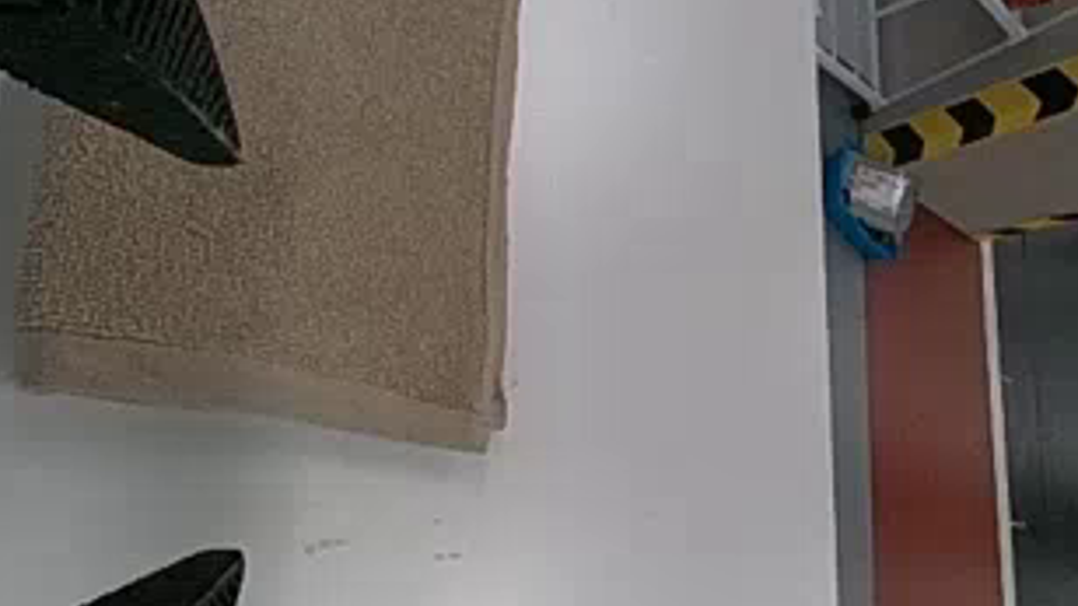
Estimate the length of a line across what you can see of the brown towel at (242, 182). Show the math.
True size ≈ 16.4 cm
Endpoints: (42, 174), (507, 193)
Size in the image = √((507 − 42)² + (193 − 174)²) = 465 px
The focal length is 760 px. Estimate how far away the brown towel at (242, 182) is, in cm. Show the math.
Distance from the camera = focal length × true size / size in the image = 760 × 16.4 / 465 = 26.8 cm
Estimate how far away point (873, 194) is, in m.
2.06
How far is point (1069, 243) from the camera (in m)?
3.51
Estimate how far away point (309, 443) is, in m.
0.26
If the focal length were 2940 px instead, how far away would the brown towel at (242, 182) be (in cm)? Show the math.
Distance from the camera = focal length × true size / size in the image = 2940 × 16.4 / 465 = 103.7 cm
